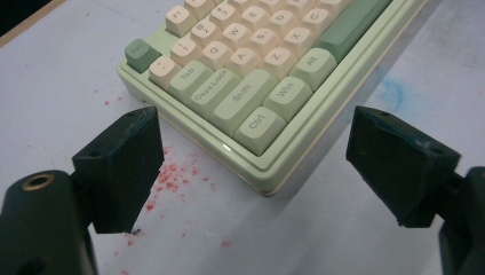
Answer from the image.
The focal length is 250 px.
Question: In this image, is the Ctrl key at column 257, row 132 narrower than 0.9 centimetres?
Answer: No

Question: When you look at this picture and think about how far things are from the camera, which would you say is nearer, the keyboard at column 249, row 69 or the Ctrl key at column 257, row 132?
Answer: The Ctrl key

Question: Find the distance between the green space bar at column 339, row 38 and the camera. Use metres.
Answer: 0.137 metres

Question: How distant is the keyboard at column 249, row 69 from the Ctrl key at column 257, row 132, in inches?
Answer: 1.8 inches

